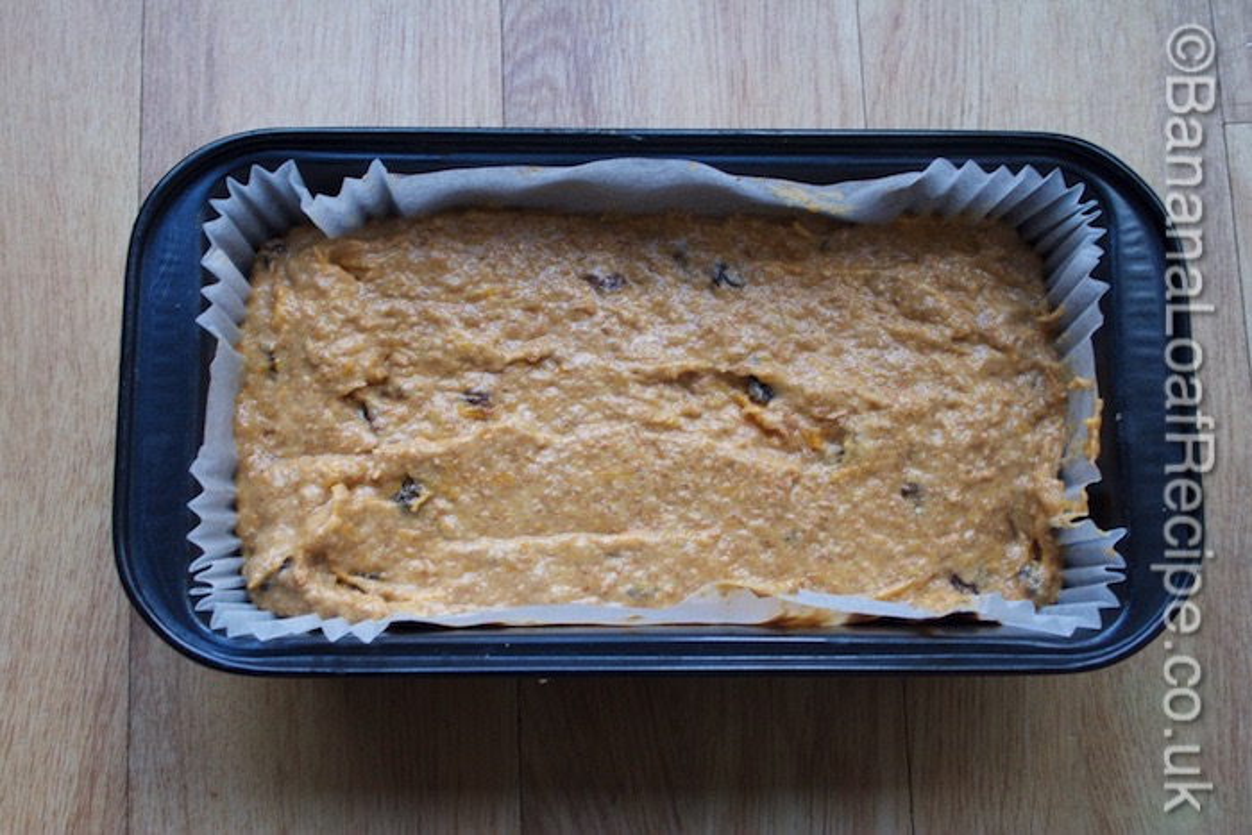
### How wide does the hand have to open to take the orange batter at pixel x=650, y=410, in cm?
Roughly 10.1 centimetres.

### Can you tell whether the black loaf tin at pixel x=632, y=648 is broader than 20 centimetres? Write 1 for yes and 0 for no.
0

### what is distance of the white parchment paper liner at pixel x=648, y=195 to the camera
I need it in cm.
Roughly 45.5 centimetres.

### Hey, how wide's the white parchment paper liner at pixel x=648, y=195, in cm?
Roughly 11.8 centimetres.

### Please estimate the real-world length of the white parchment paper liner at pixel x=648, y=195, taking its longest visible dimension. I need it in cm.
Roughly 22.7 centimetres.

